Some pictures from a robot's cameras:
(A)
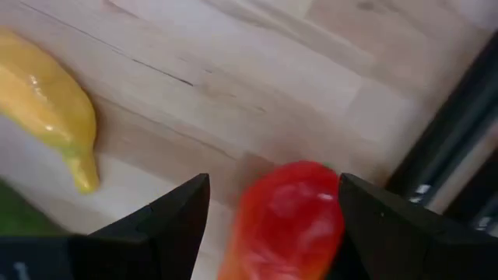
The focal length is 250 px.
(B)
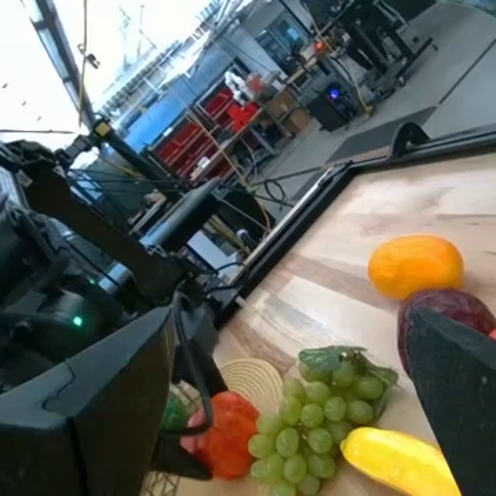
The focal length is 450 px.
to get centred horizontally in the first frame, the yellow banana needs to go right.
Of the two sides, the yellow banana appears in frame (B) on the right.
